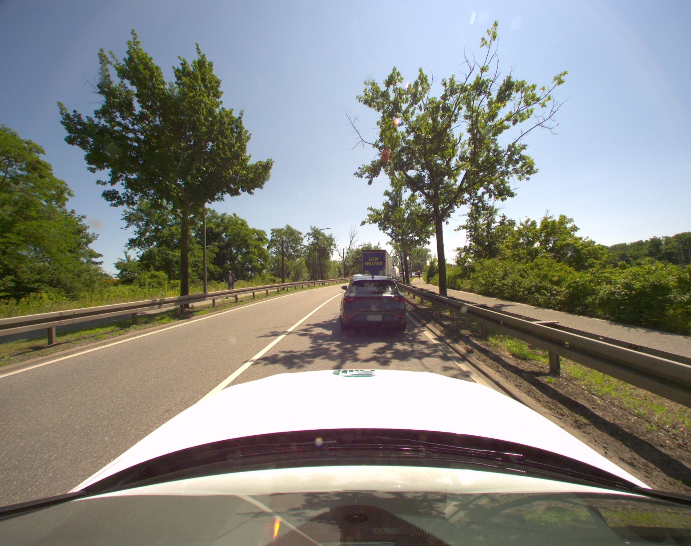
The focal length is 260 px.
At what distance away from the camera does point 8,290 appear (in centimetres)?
1404

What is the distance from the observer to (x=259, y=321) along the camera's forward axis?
27.1 feet

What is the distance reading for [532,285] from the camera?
9499mm

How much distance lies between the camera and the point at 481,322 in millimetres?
4855

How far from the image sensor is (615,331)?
5.39 meters

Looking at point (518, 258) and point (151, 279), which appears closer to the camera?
point (518, 258)

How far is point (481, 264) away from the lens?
56.4 ft

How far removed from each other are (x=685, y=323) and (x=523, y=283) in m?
5.25

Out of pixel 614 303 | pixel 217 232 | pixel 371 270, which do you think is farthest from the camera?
pixel 217 232

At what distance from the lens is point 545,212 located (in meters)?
13.9

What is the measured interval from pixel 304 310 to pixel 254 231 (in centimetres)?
3363

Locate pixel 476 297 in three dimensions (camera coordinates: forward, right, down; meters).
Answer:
(12.56, 6.12, 1.23)

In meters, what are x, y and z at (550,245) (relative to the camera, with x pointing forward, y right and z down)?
(14.87, 11.51, -1.47)

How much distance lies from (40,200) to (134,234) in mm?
11502

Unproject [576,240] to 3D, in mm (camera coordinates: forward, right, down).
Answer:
(12019, 10502, -1400)

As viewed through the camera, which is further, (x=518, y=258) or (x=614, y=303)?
(x=518, y=258)

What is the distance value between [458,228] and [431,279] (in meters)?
9.29

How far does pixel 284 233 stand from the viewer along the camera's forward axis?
190ft

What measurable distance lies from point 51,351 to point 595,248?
19.1m

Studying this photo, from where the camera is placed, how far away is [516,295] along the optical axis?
10.5m

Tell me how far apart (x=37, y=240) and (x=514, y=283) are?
2785 cm

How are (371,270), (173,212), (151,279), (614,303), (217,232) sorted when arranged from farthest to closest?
1. (217,232)
2. (371,270)
3. (151,279)
4. (173,212)
5. (614,303)
